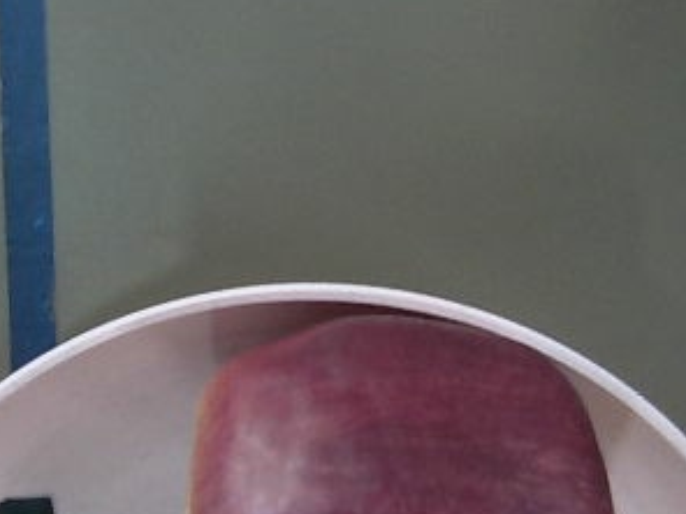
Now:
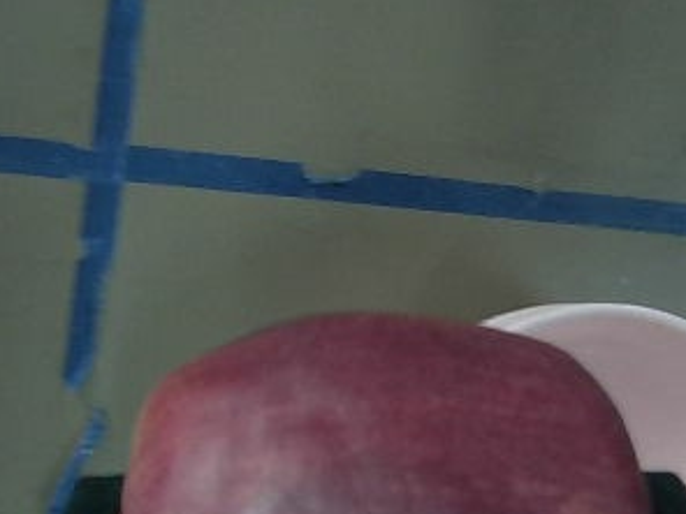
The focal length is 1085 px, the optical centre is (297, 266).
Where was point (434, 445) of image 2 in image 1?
moved
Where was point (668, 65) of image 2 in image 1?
out of view
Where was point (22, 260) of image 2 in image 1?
out of view
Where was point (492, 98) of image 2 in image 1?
out of view
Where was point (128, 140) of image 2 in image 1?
out of view
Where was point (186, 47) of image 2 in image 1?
out of view
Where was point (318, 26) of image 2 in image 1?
out of view
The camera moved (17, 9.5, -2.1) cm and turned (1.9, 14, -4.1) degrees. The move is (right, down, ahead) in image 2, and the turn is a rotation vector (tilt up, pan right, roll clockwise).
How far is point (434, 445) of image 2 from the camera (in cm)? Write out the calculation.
Same point in image 1: it moved, so can't triangulate
Estimated depth ≈ 12.9 cm
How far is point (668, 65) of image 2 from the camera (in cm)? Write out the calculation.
Same point in image 1: out of view, so can't triangulate
Estimated depth ≈ 32.6 cm
